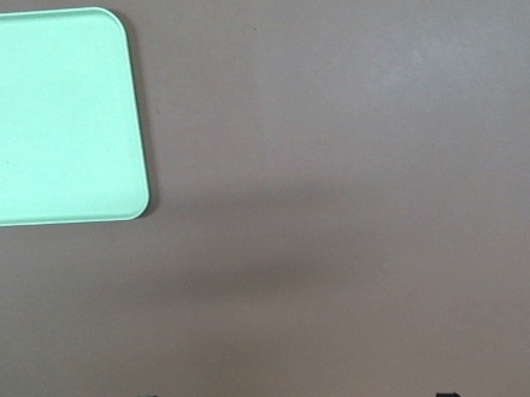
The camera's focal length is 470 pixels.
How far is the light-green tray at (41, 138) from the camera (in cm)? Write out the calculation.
Physical size: about 26.9 cm
Opposite edges: (35, 13), (45, 223)
Apparent size = sqrt((45 - 35)^2 + (223 - 13)^2) = 210 px
Distance = focal length * physical size / apparent size = 470 * 26.9 / 210 = 60.2 cm
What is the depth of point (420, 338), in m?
0.656
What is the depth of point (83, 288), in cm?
66.0
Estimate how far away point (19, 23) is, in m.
0.577
